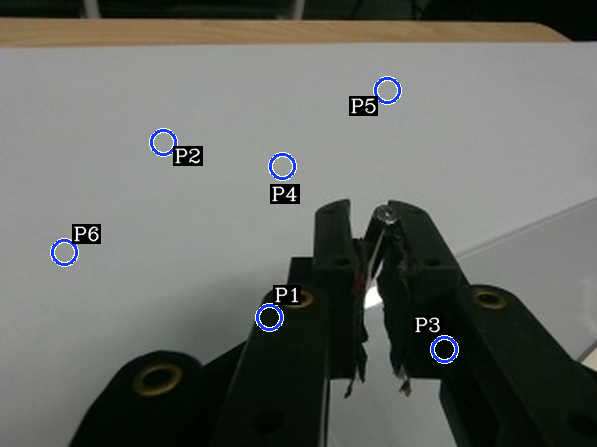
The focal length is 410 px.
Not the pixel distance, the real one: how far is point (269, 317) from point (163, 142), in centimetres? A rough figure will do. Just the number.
15
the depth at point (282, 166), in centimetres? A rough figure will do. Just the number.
20
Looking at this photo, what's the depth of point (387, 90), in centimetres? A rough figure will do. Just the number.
28
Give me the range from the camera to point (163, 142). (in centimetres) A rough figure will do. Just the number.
20
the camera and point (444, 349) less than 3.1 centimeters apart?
No.
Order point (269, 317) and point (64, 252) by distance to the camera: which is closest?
point (269, 317)
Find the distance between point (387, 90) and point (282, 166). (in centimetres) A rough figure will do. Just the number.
12
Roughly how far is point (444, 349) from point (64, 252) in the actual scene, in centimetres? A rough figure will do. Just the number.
13
